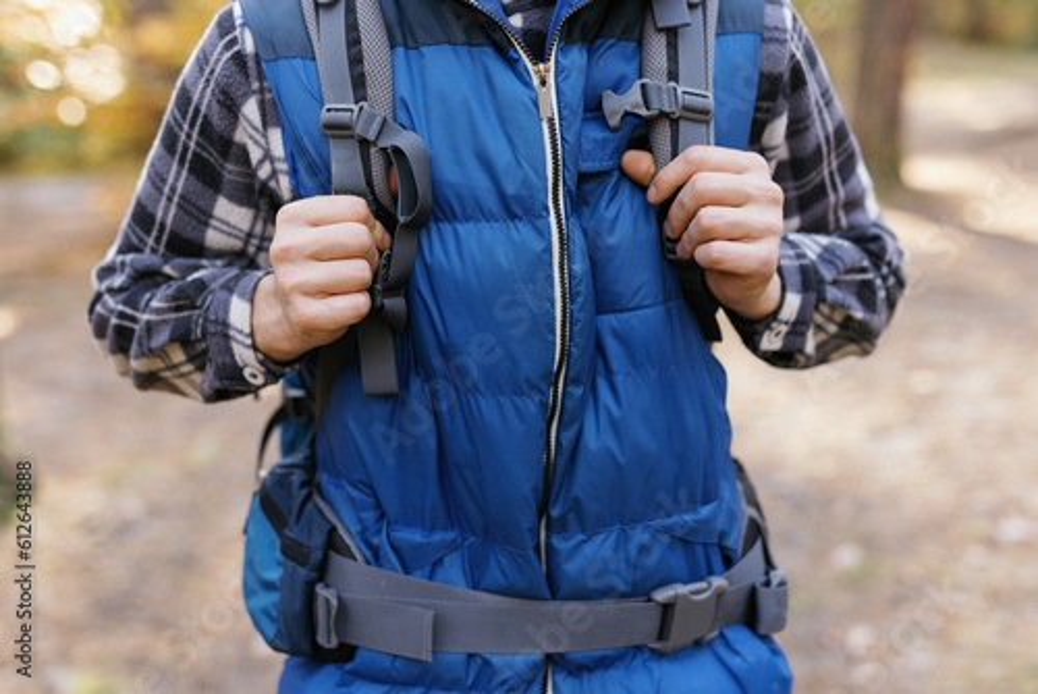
**Question:** Can the hand, opened 10 cm, get around the waist belt buckle at (688, 614)? Yes or no?
**Answer:** Yes

**Question:** Would you mind estimating how wide the shirt cuff at (237, 341) is? Measure in cm.
**Answer:** 6.4 cm

**Question:** Give the 3D distance separating the waist belt buckle at (688, 614) and the shirt cuff at (237, 341). Measure in cm.
**Answer:** 36.3 cm

**Question:** What depth does the camera see the waist belt buckle at (688, 614) at? Measure in cm.
**Answer:** 102.9 cm

